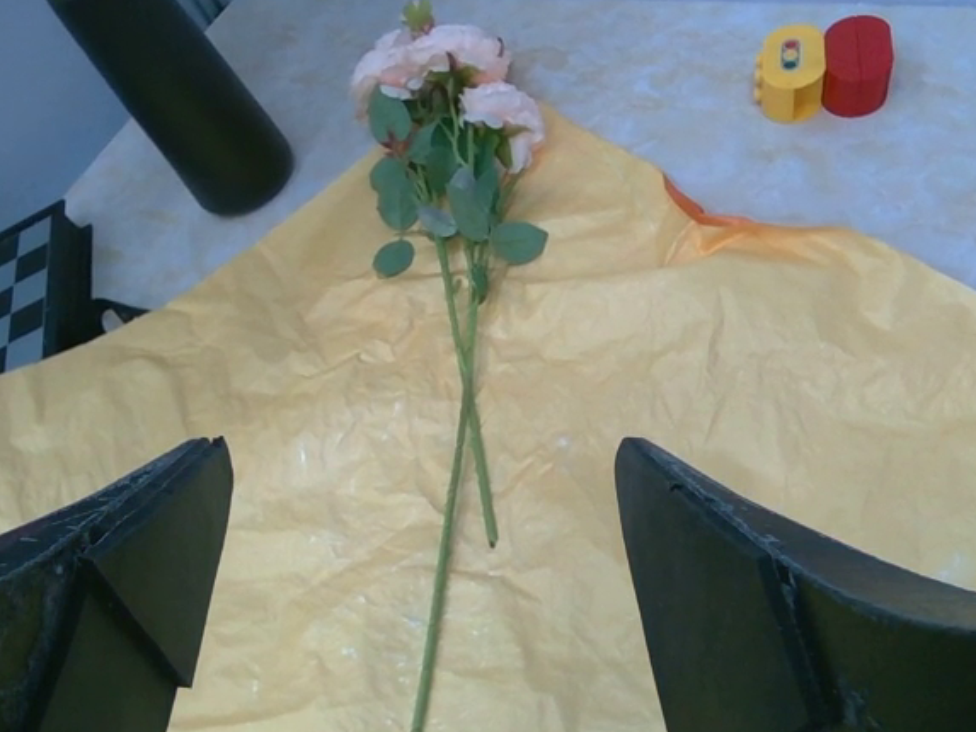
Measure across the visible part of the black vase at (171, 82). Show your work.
Actual span ~ 8.2 cm
Edges: (132, 113), (215, 49)
Span in the image = sqrt((215 - 132)**2 + (113 - 49)**2) = 105 px
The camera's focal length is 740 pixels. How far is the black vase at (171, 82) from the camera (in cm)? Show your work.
Distance from the camera = focal length * actual span / span in the image = 740 * 8.2 / 105 = 57.8 cm
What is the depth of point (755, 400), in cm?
40.2
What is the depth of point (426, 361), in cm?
49.4
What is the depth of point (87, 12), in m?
0.501
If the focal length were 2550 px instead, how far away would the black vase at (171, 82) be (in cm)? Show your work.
Distance from the camera = focal length * actual span / span in the image = 2550 * 8.2 / 105 = 199.1 cm
